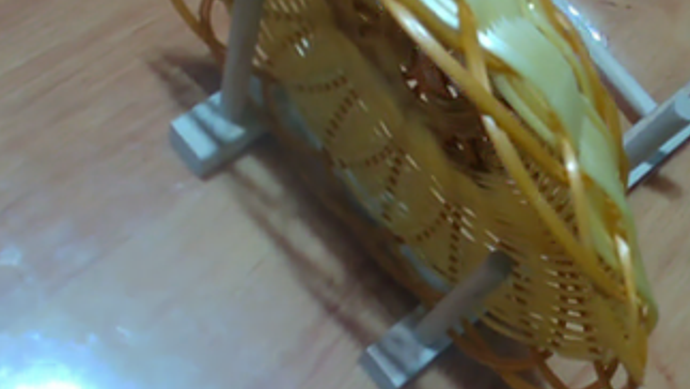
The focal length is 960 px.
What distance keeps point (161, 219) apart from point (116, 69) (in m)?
0.064

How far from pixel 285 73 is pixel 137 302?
0.326 feet

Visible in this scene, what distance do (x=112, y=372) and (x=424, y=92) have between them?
5.95 inches

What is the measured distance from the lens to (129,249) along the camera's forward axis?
1.211 feet

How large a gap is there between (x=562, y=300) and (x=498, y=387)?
3.59 inches

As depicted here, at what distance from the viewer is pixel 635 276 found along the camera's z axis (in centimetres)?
20.8

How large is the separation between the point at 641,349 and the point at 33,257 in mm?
229

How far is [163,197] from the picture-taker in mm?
378

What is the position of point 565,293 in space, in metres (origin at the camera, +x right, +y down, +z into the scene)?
(0.067, 0.030, 0.290)

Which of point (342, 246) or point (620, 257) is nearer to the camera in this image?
point (620, 257)

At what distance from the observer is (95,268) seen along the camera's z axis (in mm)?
365

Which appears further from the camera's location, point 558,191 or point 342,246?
point 342,246

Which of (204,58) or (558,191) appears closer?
(558,191)

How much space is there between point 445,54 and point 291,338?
0.214 meters

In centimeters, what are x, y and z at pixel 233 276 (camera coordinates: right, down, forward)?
(-4.2, 3.1, 37.2)

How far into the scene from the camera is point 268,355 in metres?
0.363

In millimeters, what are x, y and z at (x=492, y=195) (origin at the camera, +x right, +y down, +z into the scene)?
(46, 0, 301)

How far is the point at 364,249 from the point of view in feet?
1.258

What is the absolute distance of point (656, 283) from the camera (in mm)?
400

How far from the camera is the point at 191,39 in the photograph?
40.4cm

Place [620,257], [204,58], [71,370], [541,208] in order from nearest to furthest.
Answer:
[541,208] → [620,257] → [71,370] → [204,58]

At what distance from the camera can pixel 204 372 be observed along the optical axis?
358mm

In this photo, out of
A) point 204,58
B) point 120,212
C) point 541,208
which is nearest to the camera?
point 541,208
